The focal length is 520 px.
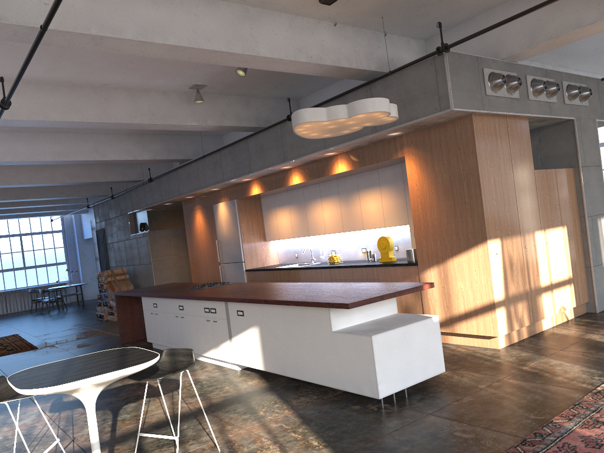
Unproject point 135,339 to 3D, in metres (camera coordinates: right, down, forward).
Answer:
(-3.55, 1.91, 9.84)

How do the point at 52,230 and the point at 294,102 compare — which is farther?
the point at 52,230

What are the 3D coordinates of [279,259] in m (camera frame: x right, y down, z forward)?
(-0.92, 0.44, 10.72)

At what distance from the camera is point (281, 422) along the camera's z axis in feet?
14.9

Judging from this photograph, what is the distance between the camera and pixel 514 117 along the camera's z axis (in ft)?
21.1

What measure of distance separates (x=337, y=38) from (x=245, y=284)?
377 centimetres

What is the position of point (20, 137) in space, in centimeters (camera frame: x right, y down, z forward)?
(-529, -174, 909)

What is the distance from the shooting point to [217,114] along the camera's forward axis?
8270mm

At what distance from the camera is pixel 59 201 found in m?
16.3

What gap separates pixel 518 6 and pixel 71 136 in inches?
308

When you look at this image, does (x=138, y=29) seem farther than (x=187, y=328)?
No

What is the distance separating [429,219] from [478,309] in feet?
4.11

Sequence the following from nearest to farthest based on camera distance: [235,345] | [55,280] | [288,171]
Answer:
1. [235,345]
2. [288,171]
3. [55,280]

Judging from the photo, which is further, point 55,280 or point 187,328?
point 55,280

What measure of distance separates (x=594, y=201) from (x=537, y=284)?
1.85 meters

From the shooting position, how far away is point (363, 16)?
5943mm

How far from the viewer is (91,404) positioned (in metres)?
3.31

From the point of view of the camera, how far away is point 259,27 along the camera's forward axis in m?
5.37

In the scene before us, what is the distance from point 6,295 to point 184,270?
1079 centimetres

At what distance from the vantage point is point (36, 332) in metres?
13.0

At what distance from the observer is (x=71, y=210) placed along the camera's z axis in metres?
20.2

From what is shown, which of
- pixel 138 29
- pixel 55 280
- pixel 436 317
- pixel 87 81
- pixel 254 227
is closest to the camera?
pixel 138 29

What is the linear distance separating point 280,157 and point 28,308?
1675cm
